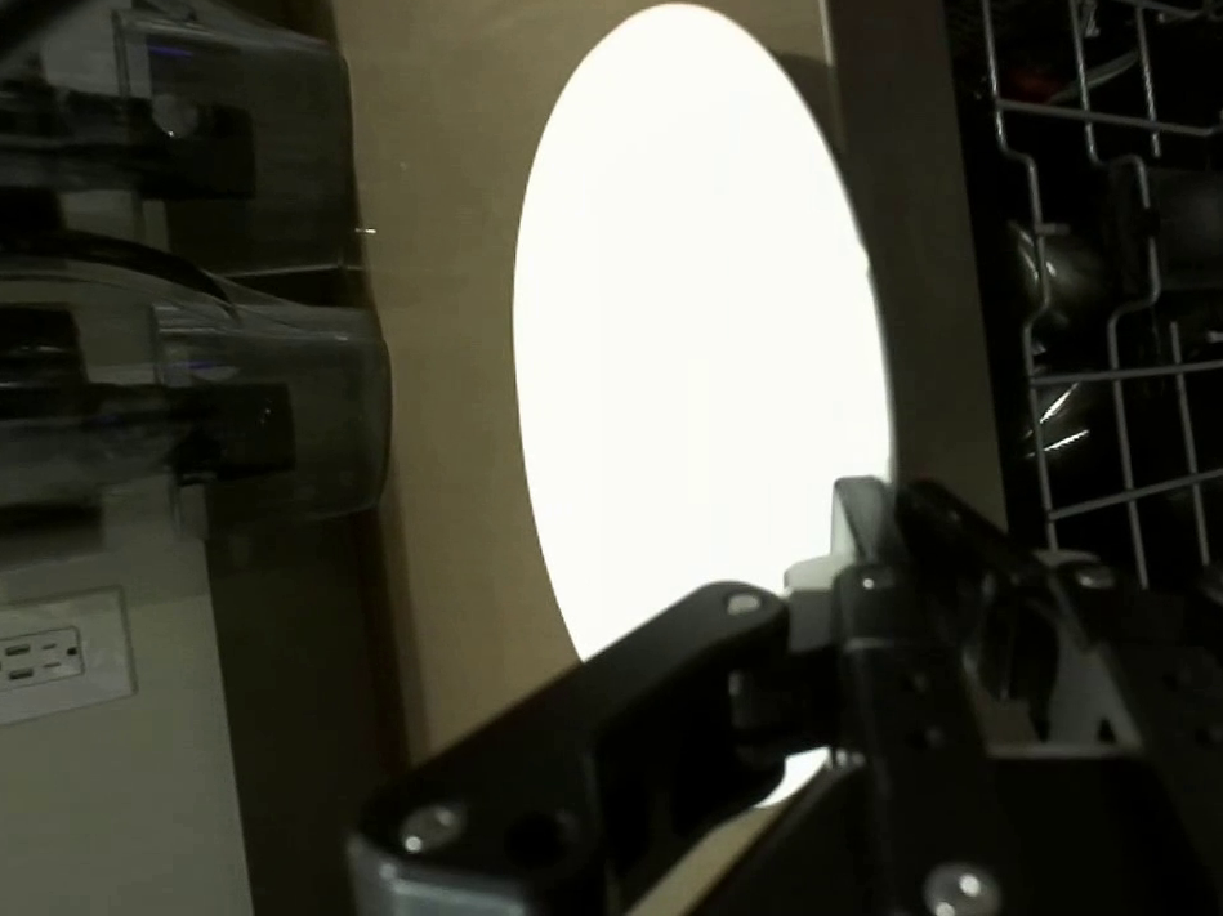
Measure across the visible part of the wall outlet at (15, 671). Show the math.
Physical size: about 7.8 cm
Edges: (5, 607), (23, 719)
Size in pixels = sqrt((23 - 5)^2 + (719 - 607)^2) = 113 px
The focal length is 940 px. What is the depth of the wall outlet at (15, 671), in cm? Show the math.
Distance from the camera = focal length * physical size / size in pixels = 940 * 7.8 / 113 = 64.9 cm
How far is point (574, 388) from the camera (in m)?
0.31
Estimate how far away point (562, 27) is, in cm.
33.3
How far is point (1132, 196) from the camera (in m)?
0.40
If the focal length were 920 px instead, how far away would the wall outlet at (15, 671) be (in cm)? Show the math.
Distance from the camera = focal length * physical size / size in pixels = 920 * 7.8 / 113 = 63.5 cm
